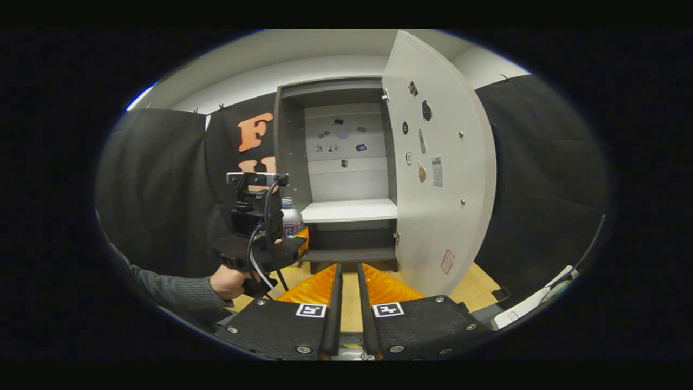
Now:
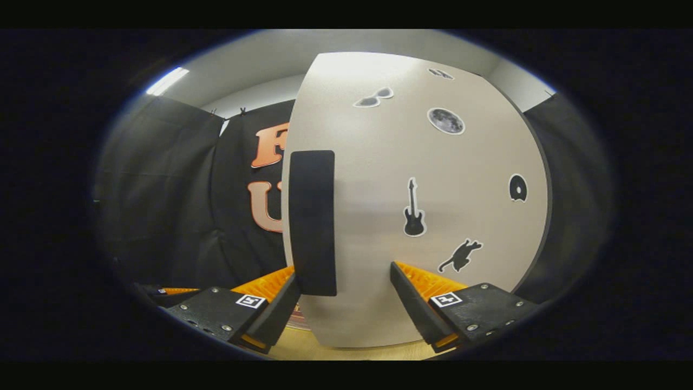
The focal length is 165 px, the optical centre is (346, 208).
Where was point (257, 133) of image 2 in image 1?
[239, 124]
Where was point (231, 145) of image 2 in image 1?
[218, 136]
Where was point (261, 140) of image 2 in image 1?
[243, 129]
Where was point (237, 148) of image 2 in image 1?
[223, 137]
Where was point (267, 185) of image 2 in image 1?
[254, 162]
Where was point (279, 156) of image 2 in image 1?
[259, 140]
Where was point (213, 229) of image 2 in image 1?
[213, 207]
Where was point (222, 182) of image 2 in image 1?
[216, 166]
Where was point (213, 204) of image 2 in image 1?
[211, 185]
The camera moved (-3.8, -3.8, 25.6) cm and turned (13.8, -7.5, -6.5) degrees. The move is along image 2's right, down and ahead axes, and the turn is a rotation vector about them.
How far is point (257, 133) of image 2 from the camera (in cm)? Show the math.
Same point in image 1: (239, 124)
Lens distortion: too large to triangulate
Depth ≈ 71.4 cm
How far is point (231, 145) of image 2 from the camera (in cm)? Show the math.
Same point in image 1: (218, 136)
Lens distortion: too large to triangulate
Depth ≈ 68.7 cm
